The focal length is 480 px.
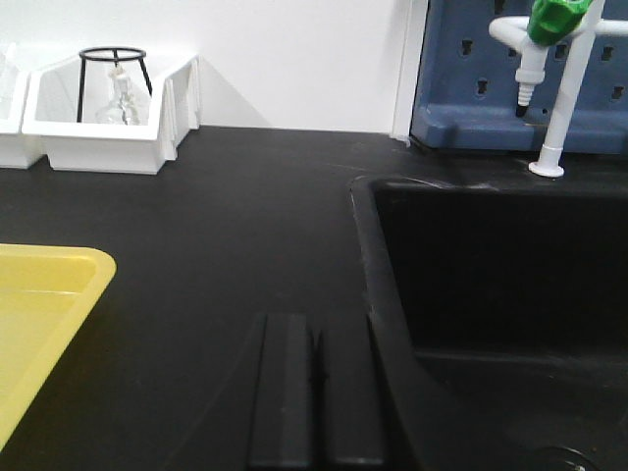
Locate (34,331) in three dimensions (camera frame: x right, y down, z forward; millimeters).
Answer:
(-198, 79, 346)

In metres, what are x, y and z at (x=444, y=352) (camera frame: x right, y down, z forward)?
(0.182, 0.185, 0.678)

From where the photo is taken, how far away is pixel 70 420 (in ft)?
0.922

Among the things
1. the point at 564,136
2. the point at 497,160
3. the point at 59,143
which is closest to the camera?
the point at 59,143

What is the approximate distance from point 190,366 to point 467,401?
16.42 inches

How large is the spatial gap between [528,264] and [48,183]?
60.4 centimetres

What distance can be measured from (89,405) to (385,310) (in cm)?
21.5

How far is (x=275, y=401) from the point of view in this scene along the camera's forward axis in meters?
0.084

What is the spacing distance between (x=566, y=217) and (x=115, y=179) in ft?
1.824

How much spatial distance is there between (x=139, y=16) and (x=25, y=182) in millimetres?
302

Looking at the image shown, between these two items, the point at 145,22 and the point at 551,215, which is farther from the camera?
the point at 145,22

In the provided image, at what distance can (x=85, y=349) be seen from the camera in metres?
0.331

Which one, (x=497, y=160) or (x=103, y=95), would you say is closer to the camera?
(x=103, y=95)

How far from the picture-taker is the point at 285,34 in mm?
721

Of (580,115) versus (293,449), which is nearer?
(293,449)

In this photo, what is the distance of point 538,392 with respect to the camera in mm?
612

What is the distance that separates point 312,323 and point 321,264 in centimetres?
8.1

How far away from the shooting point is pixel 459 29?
0.689 meters

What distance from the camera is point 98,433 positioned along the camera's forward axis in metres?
0.274

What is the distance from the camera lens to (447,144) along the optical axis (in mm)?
680

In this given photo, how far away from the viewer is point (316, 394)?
0.088 m

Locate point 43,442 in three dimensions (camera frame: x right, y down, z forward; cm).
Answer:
(-14.8, 12.2, 26.7)

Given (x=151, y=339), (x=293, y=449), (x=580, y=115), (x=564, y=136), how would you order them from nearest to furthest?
(x=293, y=449), (x=151, y=339), (x=564, y=136), (x=580, y=115)
